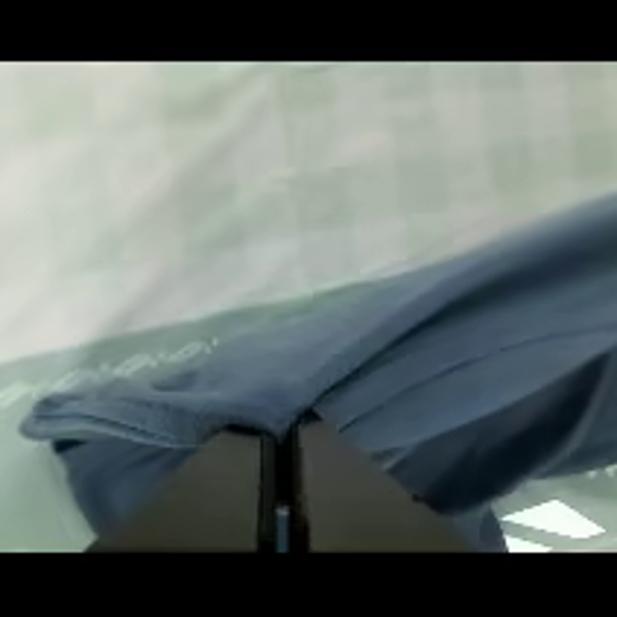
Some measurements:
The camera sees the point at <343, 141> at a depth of 46.6cm.
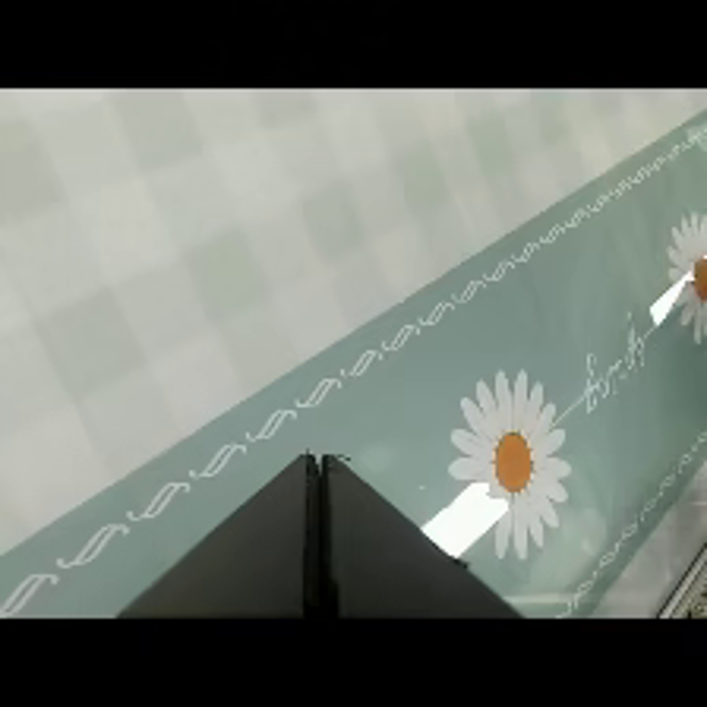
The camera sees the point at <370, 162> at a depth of 43.0cm.
